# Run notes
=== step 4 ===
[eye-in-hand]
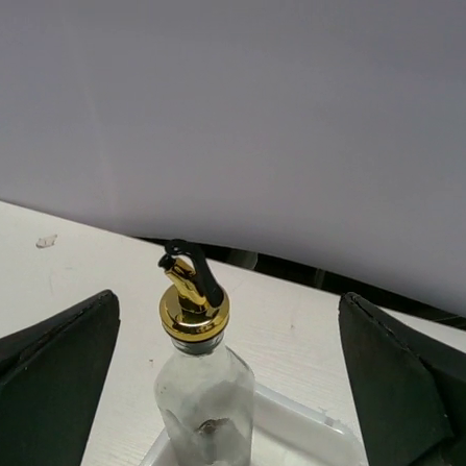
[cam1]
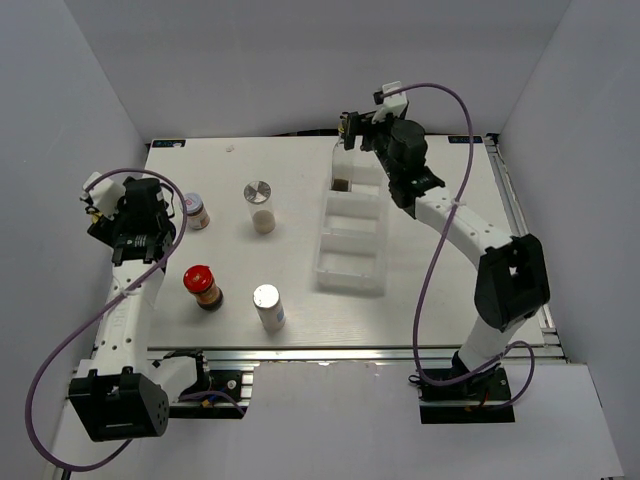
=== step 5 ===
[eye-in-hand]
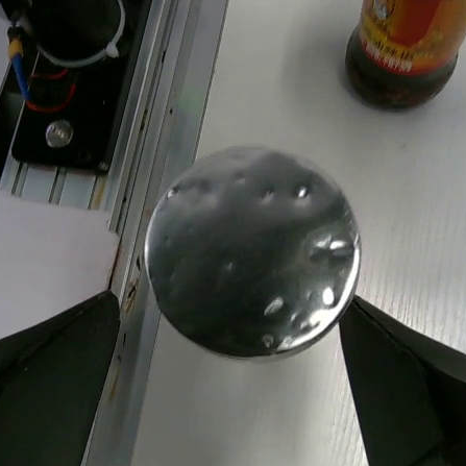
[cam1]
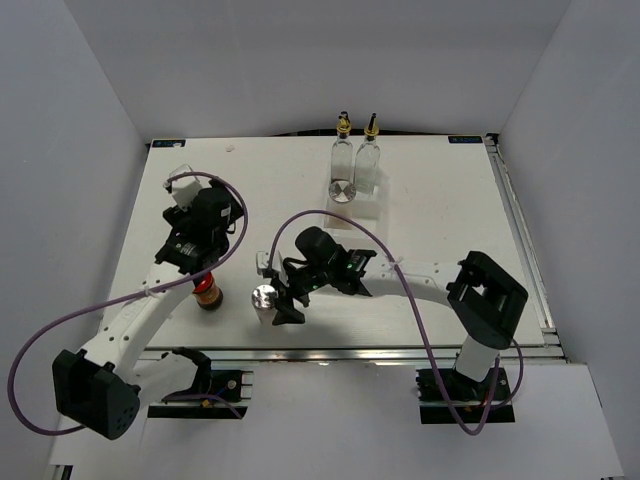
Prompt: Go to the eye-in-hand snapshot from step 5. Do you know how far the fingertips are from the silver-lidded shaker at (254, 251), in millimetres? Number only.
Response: 57

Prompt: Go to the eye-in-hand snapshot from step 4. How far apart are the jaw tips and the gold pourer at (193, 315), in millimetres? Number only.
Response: 51

